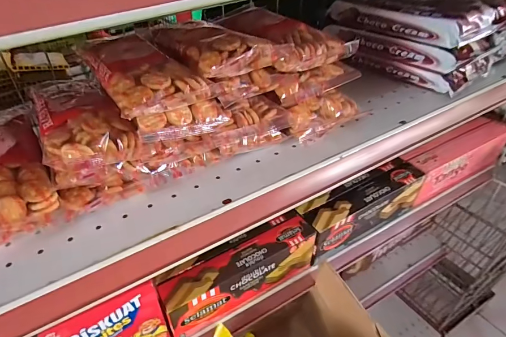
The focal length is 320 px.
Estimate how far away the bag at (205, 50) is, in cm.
32.2
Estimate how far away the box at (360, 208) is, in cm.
48.8
